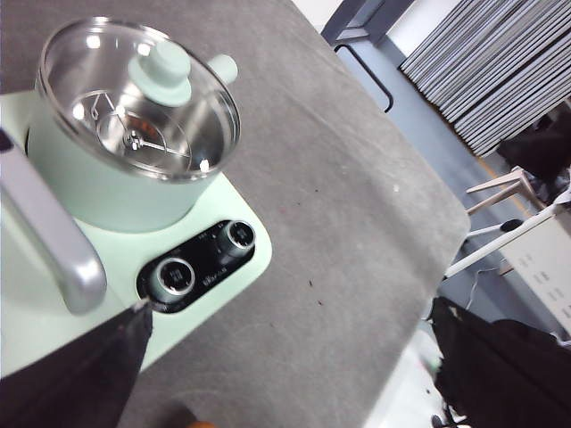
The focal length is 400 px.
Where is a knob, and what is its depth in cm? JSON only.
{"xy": [173, 274], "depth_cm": 33.9}
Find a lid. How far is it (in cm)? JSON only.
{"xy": [131, 94], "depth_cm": 31.2}
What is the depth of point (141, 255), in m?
0.352
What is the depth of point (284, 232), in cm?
54.6
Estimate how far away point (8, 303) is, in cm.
24.9
